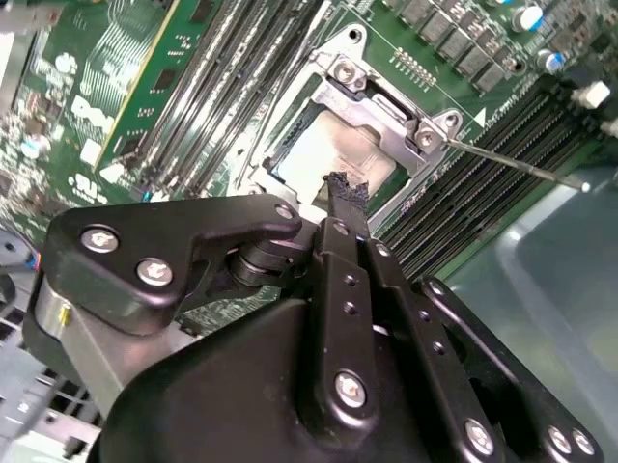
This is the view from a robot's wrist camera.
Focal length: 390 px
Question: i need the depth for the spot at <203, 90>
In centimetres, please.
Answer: 16.4 cm

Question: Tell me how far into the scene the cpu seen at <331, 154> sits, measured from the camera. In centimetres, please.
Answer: 17.2 cm

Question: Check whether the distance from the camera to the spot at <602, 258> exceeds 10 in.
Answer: nope

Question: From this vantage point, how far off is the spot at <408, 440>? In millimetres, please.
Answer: 68 mm

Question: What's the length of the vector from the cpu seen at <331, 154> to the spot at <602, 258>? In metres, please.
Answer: 0.117 m

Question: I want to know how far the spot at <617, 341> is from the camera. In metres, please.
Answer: 0.128 m

